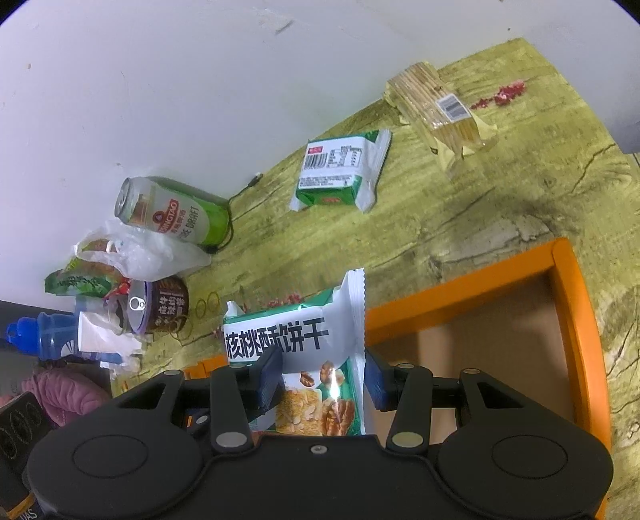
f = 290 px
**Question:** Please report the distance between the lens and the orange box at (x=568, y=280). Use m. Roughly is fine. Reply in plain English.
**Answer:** From where the picture was taken, the orange box at (x=568, y=280) is about 0.14 metres away.

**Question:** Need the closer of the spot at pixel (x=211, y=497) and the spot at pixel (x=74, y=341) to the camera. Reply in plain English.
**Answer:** From the camera's viewpoint, the closer of the spot at pixel (x=211, y=497) and the spot at pixel (x=74, y=341) is the spot at pixel (x=211, y=497).

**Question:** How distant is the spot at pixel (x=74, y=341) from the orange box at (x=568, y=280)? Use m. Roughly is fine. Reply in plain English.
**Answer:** distance from the orange box at (x=568, y=280) to the spot at pixel (x=74, y=341) is roughly 0.75 metres

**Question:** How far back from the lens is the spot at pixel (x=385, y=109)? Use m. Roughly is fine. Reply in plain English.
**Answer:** The depth of the spot at pixel (x=385, y=109) is 0.30 metres.

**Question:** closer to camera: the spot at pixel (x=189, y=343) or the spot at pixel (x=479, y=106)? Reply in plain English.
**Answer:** When the spot at pixel (x=189, y=343) and the spot at pixel (x=479, y=106) are compared by distance to the camera, the closer is the spot at pixel (x=479, y=106).

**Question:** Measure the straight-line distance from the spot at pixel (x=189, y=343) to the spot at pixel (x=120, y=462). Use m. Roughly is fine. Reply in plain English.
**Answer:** A straight line from the spot at pixel (x=189, y=343) to the spot at pixel (x=120, y=462) would be 0.45 metres long.

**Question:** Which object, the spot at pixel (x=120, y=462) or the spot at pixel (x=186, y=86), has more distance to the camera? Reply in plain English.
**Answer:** Seen from the camera, of the spot at pixel (x=120, y=462) and the spot at pixel (x=186, y=86) the further one is the spot at pixel (x=186, y=86).

